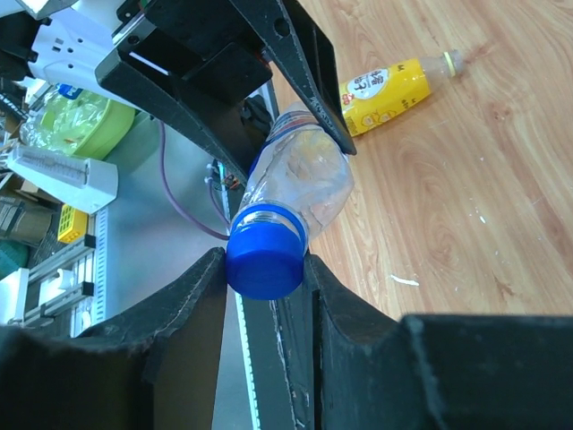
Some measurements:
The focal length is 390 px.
How long would a straight line from the spot at pixel (40, 305) to the spot at pixel (45, 321) be (millimetres)?
About 40 mm, straight-line.

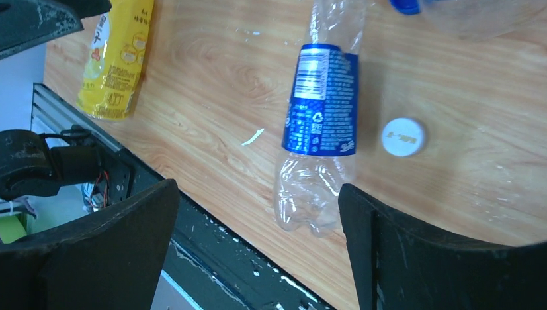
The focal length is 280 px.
How long would a straight line from the spot at pixel (440, 234) to the spot at pixel (51, 84) be (millimetres)?
About 718 mm, straight-line.

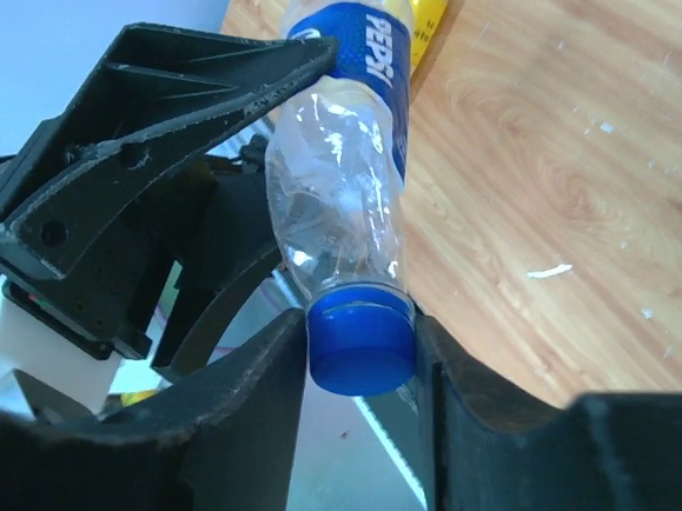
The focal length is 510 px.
How long would a straight line from the spot at pixel (450, 410) to the spot at pixel (41, 165) be (millimetres)?
About 140 mm, straight-line.

